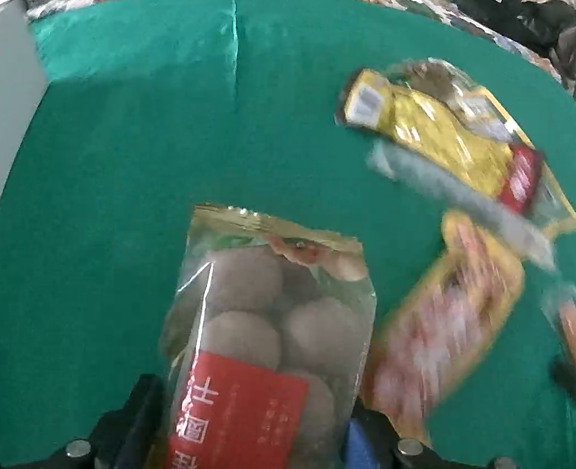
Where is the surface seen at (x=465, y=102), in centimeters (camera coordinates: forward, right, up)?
(26.3, 16.2, 12.5)

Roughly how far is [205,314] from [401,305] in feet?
0.38

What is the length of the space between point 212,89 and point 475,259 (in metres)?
0.21

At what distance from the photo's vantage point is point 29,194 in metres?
0.17

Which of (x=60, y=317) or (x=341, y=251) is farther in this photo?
(x=60, y=317)

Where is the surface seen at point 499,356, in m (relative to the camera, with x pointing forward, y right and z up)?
(0.166, 0.130, -0.065)

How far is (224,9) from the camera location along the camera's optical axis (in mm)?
337

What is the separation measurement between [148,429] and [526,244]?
9.43 inches

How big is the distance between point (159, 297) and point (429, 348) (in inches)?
5.08

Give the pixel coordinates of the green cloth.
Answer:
(127, 189)

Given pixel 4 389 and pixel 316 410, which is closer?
pixel 316 410

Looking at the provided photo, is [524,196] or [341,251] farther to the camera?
[524,196]

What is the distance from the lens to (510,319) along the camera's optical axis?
0.18 m

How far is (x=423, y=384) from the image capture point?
5.04 inches

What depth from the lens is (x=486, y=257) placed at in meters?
0.18

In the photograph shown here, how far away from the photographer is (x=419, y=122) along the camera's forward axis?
0.750 feet

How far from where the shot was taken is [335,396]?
90mm

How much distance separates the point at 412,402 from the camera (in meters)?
0.12
